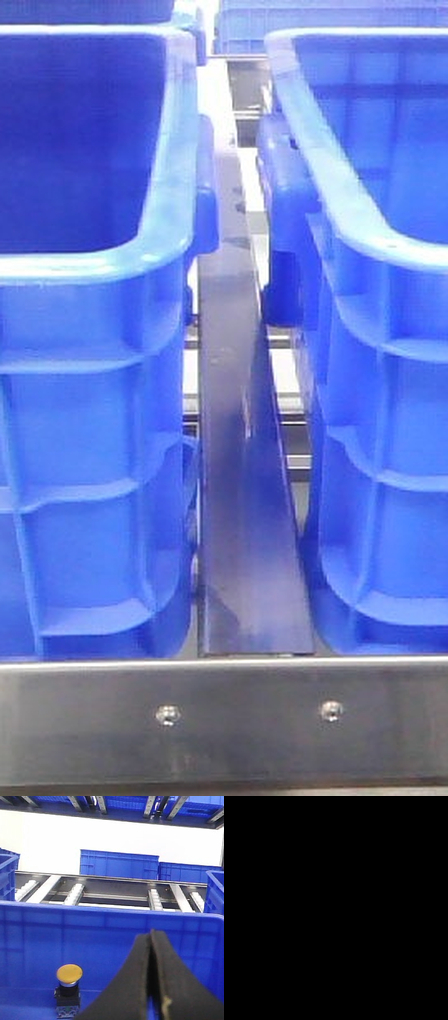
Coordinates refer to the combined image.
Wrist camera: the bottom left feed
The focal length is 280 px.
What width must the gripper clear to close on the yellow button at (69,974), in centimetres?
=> Probably around 3.7 centimetres.
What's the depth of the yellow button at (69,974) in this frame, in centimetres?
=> It's roughly 41.1 centimetres from the lens.
